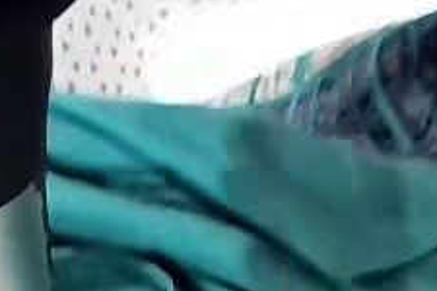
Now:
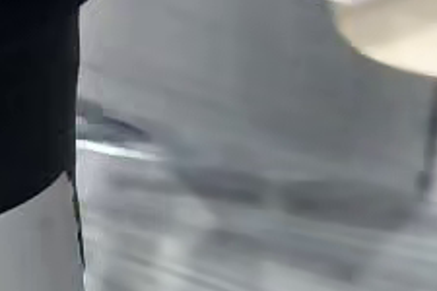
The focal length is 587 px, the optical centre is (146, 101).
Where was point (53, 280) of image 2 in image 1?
on the gripper
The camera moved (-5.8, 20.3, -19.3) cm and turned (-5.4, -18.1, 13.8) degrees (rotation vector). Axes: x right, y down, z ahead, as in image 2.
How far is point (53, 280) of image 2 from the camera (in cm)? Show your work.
In image 1: it moves with the camera, so can't triangulate
Estimated depth: about 7.0 cm
